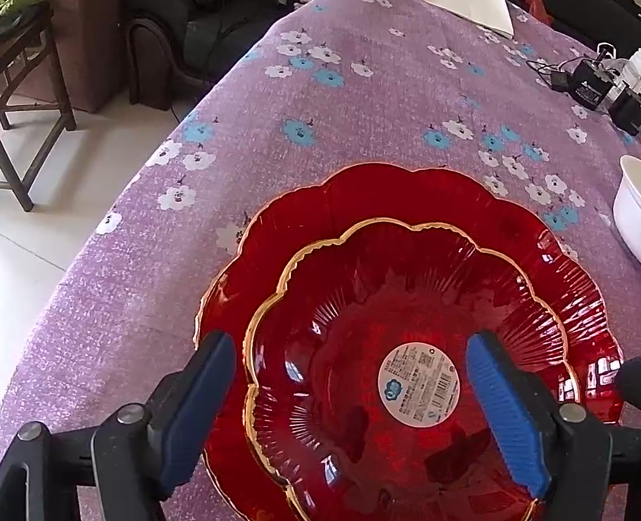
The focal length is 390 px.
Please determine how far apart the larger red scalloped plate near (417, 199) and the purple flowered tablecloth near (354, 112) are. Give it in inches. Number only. 4.5
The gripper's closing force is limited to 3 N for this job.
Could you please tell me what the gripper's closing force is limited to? The gripper's closing force is limited to 3 N.
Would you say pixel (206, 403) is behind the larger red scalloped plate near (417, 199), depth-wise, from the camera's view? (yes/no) no
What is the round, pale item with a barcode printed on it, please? A sticker label
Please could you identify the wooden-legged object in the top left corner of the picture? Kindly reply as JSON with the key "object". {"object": "stool or small table"}
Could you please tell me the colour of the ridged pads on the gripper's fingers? Blue
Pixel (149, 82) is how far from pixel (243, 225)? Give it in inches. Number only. 51.3
